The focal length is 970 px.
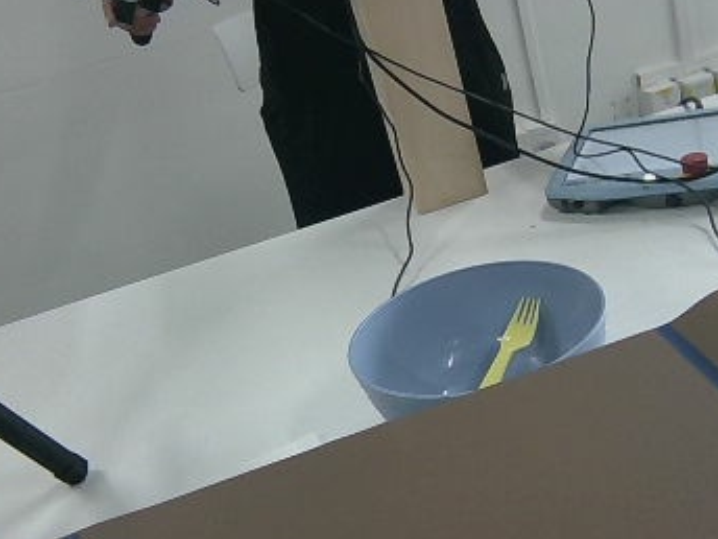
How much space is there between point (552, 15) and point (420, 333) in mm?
1906

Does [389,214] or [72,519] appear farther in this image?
[389,214]

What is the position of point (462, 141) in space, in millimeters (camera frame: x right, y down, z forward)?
(125, -156, 1175)

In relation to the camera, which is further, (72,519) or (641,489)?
(72,519)

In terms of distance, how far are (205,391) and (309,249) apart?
11.99 inches

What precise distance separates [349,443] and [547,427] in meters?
0.126

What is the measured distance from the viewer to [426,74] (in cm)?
115.0

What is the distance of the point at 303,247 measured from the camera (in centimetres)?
121.1

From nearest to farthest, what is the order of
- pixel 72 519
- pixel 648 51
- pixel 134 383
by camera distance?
pixel 72 519, pixel 134 383, pixel 648 51

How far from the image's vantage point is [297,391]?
89.3 centimetres

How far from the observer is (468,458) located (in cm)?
55.7

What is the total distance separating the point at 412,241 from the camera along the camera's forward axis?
1130 millimetres

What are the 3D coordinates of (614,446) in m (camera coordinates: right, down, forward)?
(0.142, 0.098, 0.528)

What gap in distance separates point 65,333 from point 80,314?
1.88 inches

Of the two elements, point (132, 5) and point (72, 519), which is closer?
point (72, 519)

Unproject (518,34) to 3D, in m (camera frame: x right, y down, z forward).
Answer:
(0.411, -0.604, 2.488)

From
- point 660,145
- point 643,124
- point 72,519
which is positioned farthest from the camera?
point 643,124

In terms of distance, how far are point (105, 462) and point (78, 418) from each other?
0.343 feet

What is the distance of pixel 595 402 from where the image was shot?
0.569 metres

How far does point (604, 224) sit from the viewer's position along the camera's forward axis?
102.4cm

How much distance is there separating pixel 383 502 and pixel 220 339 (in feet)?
1.711

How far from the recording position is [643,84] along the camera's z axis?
8.521 feet

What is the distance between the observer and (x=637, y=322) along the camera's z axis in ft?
2.712
